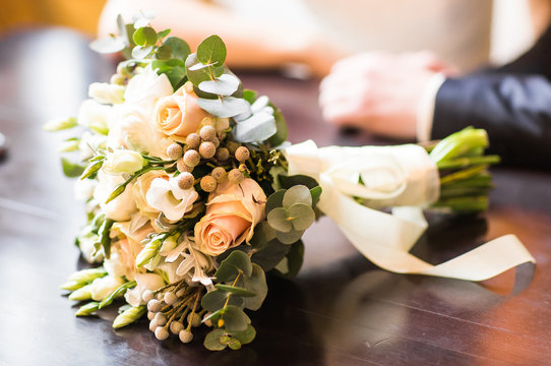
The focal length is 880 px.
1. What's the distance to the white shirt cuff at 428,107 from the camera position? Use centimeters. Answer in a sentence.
Looking through the camera, the white shirt cuff at 428,107 is about 83.2 cm away.
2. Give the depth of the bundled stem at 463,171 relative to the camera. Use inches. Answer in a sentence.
The distance between the lens and the bundled stem at 463,171 is 28.5 in.
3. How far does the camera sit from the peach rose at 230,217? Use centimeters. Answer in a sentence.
In this image, the depth of the peach rose at 230,217 is roughly 55.7 cm.
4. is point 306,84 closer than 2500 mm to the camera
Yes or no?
yes
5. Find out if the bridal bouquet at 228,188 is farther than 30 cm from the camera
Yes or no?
yes
